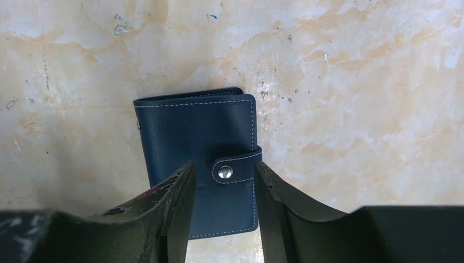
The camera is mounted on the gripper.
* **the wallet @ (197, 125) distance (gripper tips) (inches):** 1.3
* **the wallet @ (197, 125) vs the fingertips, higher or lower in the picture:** higher
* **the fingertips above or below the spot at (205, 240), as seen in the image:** above
